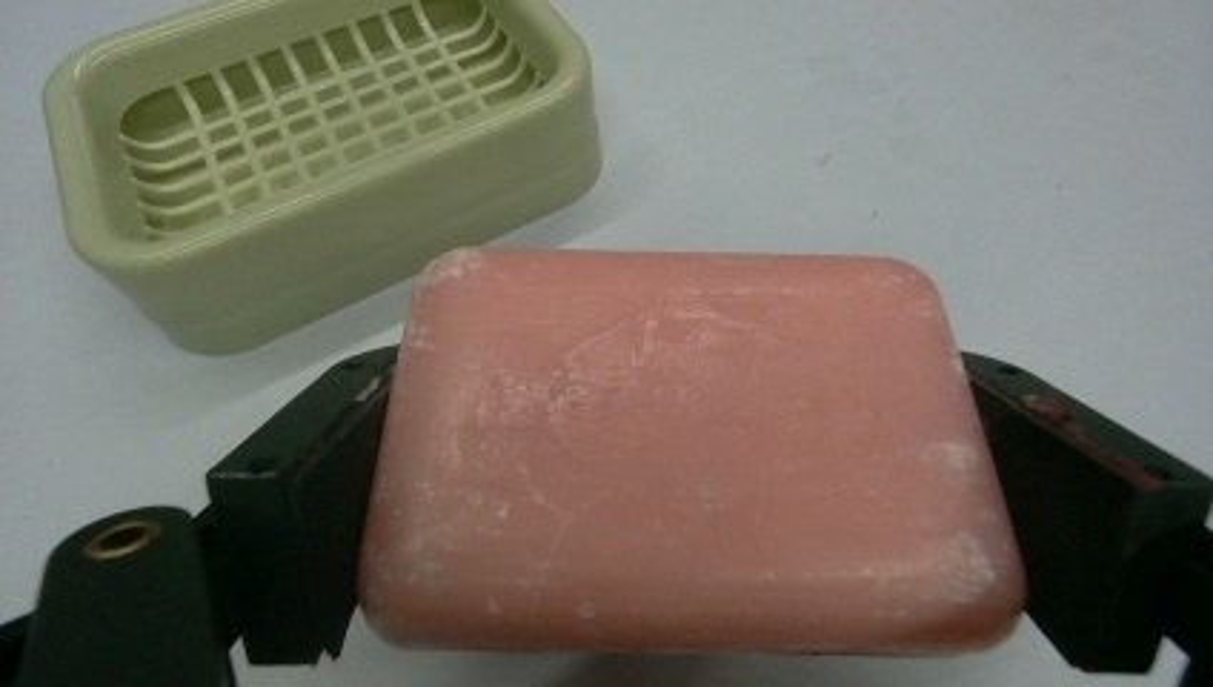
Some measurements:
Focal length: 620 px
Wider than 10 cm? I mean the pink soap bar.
no
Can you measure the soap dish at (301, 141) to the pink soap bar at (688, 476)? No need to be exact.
about 15 cm
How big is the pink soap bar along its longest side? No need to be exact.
about 7 cm
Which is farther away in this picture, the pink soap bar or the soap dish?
the soap dish
